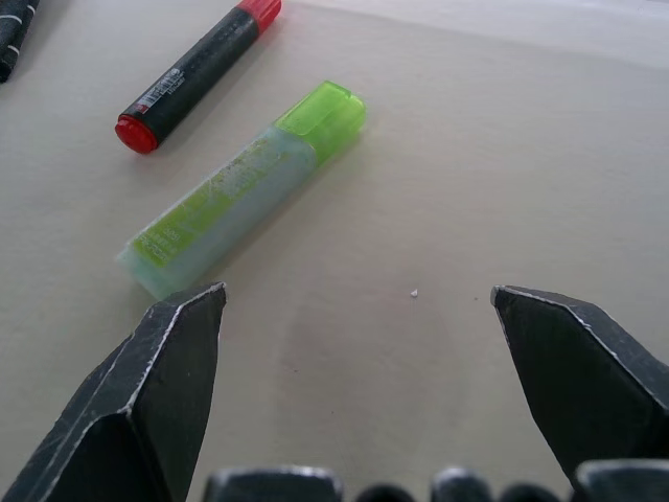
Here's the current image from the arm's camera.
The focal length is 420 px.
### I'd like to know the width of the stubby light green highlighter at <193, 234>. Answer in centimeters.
2.3 centimeters, roughly.

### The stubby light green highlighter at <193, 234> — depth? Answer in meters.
Roughly 0.139 meters from the viewpoint.

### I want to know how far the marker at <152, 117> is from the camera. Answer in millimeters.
I'd estimate 169 millimeters.

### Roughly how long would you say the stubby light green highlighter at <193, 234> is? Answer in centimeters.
Around 10.9 centimeters, longest side.

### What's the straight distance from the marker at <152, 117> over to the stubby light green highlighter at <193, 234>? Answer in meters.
Somewhere around 0.064 meters.

